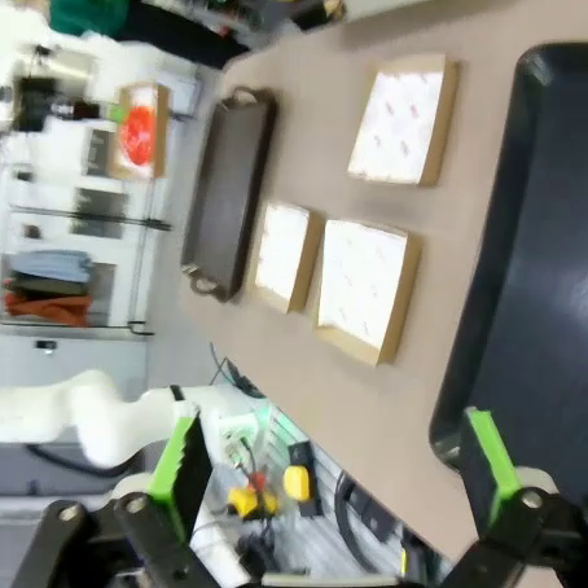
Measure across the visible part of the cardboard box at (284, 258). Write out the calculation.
True size ≈ 14.6 cm
Edge pixels: (273, 305), (297, 207)
Size in the image = √((297 - 273)² + (305 - 207)²) = 101 px
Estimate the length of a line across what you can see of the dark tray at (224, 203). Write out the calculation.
True size ≈ 41.0 cm
Edge pixels: (207, 294), (248, 88)
Size in the image = √((248 - 207)² + (294 - 88)²) = 210 px
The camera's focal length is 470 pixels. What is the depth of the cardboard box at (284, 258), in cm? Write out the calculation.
Depth = focal length · true size / size in the image = 470 · 14.6 / 101 = 67.9 cm
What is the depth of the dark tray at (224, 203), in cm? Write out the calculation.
Depth = focal length · true size / size in the image = 470 · 41.0 / 210 = 91.8 cm
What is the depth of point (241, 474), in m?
0.970
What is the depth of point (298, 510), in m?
0.849
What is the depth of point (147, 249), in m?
3.959
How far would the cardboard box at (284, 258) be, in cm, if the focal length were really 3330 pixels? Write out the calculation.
Depth = focal length · true size / size in the image = 3330 · 14.6 / 101 = 481.4 cm
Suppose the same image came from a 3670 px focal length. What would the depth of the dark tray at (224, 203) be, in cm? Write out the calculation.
Depth = focal length · true size / size in the image = 3670 · 41.0 / 210 = 716.5 cm
